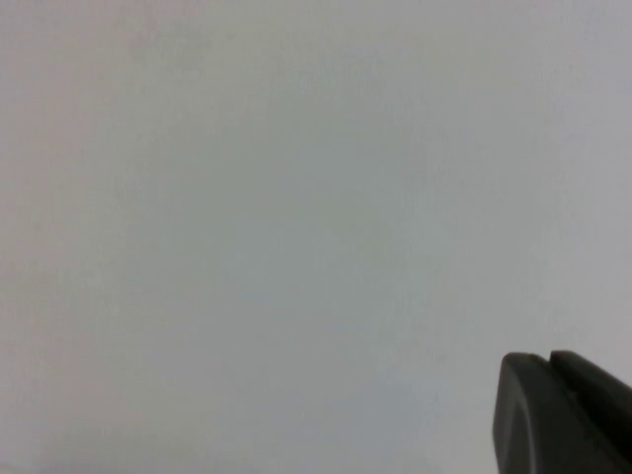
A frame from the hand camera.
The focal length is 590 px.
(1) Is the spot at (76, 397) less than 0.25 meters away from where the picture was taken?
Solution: nope
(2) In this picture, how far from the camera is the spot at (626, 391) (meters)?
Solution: 0.094 meters
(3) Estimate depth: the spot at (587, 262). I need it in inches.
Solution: 23.2 inches
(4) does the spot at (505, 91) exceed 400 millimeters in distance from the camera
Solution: yep
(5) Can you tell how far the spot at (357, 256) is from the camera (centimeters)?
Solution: 56.5 centimeters
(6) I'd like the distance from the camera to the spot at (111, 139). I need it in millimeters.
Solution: 514 millimeters
